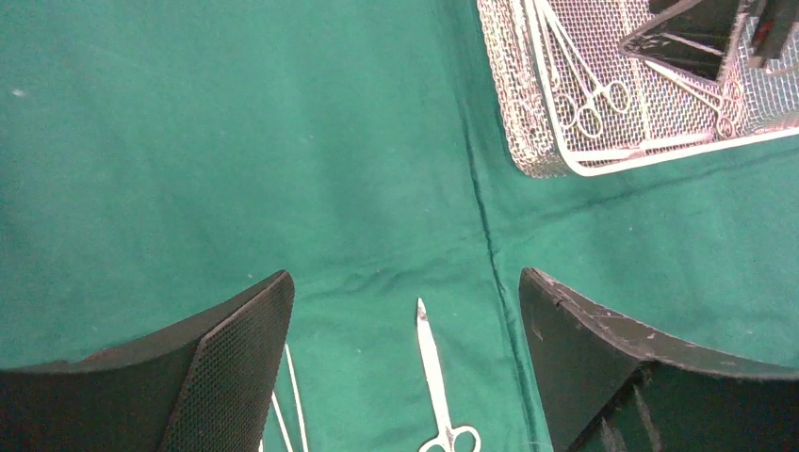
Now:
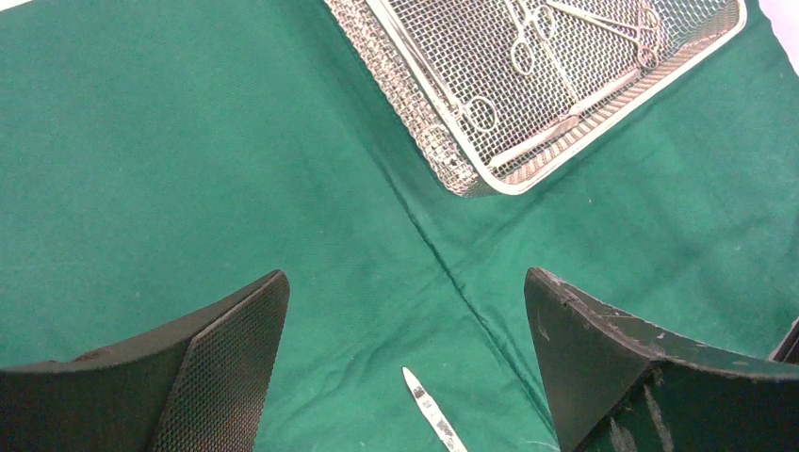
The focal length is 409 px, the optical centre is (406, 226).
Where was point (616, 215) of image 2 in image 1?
[649, 252]
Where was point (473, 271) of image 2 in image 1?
[510, 241]
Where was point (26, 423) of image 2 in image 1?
on the gripper
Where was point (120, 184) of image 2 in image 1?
[244, 35]
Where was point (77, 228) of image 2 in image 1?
[196, 56]
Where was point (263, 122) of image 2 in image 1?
[379, 38]
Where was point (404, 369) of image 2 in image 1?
[419, 301]
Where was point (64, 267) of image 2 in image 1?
[173, 83]
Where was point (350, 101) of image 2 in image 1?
[457, 52]
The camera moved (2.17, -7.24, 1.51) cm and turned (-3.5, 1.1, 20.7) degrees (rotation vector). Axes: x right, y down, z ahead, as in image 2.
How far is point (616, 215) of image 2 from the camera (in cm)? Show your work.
Same point in image 1: (649, 252)
Lens distortion: small
Without the rotation = (649, 252) rotated by (3.5, -1.1, -20.7) degrees = (629, 142)
Disparity in y = 142 - 215 = -73 px
Pixels from centre = 142 - 226 = -84 px
Depth = (focal length · move down - pixels from centre · move ahead) / disparity = (409 · (-7.24) - (-84) · 1.51) / (-73) = (-2961.16 - (-126.84)) / (-73) = -2834.32 / (-73) = 38.8 cm
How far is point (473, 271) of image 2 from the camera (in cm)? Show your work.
Same point in image 1: (510, 241)
Lens distortion: small
Without the rotation = (510, 241) rotated by (3.5, -1.1, -20.7) degrees = (496, 180)
Disparity in y = 180 - 271 = -91 px
Pixels from centre = 180 - 226 = -46 px
Depth = (focal length · move down - pixels from centre · move ahead) / disparity = (409 · (-7.24) - (-46) · 1.51) / (-91) = (-2961.16 - (-69.46)) / (-91) = -2891.7 / (-91) = 31.8 cm
